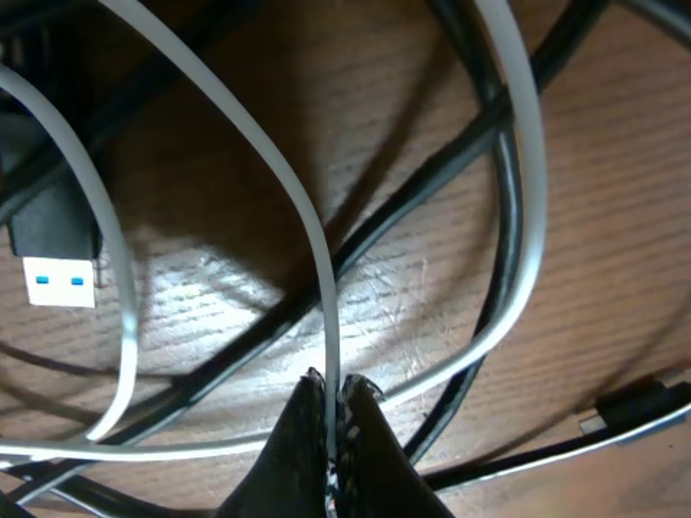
Query: Compare pixel <81, 445> with pixel <84, 38>: which one is closer to the camera?
Result: pixel <84, 38>
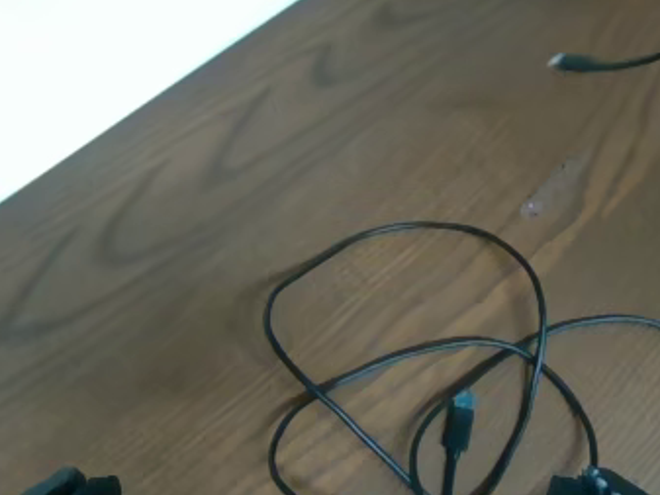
Query: Compare pixel <130, 151> with pixel <588, 327>: which one is closer to the camera?
Result: pixel <588, 327>
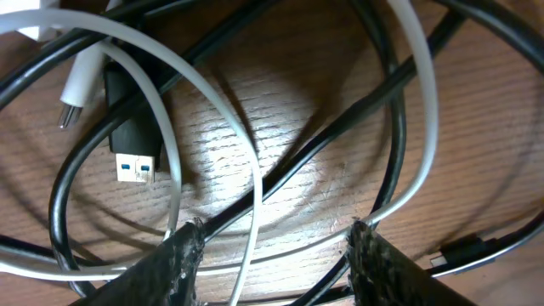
Query: Compare pixel <410, 35> with pixel <236, 134>: which one is closer to the camera?
Result: pixel <410, 35>
